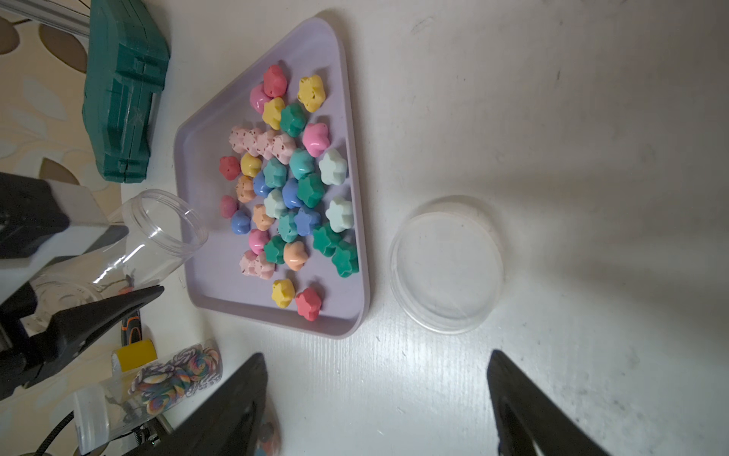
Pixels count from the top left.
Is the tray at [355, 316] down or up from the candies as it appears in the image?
down
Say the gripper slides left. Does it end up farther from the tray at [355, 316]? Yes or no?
No.
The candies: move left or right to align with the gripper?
right
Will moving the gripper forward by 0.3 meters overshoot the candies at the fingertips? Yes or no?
Yes.
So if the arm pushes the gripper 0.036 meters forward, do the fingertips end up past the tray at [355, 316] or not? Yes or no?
No.
